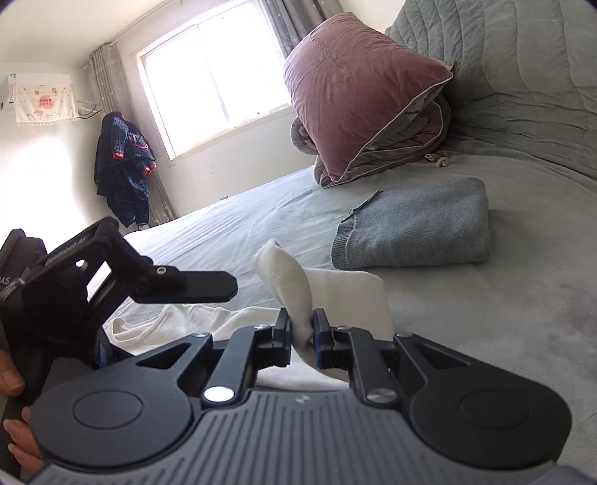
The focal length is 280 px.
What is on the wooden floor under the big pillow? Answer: The pillow is on a bed, not a wooden floor.
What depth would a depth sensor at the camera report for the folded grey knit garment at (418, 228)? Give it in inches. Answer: 11.3 in
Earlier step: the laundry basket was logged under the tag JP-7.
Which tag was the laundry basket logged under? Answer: JP-7
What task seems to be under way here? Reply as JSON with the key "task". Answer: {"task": "folding clothes on a bed"}
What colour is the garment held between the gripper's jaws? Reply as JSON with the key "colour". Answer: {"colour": "white"}
